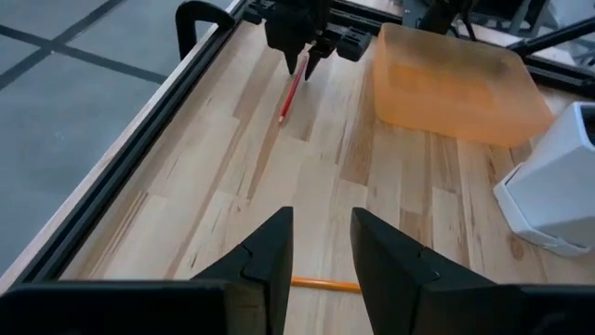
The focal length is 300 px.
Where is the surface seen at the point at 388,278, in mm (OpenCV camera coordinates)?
(22, 27, 73)

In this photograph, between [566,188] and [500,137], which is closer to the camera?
[566,188]

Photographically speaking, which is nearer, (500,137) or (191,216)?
(191,216)

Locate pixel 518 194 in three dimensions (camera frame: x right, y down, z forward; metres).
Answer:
(0.280, 0.032, 0.382)

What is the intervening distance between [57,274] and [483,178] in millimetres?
524

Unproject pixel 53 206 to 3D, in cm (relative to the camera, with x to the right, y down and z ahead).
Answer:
(-96.2, 14.0, 116.4)

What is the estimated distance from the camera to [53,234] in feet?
0.931

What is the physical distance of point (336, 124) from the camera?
450mm

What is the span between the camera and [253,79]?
475 millimetres

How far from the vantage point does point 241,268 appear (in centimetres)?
6.3

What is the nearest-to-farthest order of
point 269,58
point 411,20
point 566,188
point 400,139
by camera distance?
1. point 566,188
2. point 400,139
3. point 269,58
4. point 411,20

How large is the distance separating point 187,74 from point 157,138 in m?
0.117

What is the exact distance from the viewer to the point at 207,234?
32.1 centimetres

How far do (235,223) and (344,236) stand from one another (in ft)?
0.407

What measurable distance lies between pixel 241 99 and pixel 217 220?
19.7 cm

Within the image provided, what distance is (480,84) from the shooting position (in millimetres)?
571

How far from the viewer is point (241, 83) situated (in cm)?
46.6

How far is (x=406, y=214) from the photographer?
0.378 meters

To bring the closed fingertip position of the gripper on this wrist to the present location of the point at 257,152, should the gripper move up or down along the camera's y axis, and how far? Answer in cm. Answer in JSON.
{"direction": "up", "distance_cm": 4.3}

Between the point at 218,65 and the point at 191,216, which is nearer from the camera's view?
the point at 191,216

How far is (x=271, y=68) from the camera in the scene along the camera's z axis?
499 millimetres

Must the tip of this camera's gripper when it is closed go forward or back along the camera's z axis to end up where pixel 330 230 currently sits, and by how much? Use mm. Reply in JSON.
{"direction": "forward", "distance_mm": 239}

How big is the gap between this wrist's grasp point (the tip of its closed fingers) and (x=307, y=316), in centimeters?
21.9

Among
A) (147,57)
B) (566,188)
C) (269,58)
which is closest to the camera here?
(566,188)

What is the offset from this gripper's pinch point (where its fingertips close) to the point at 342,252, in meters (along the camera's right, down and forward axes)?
(0.038, 0.072, 0.225)

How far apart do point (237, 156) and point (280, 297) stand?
0.326 m

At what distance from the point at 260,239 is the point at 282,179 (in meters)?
0.299
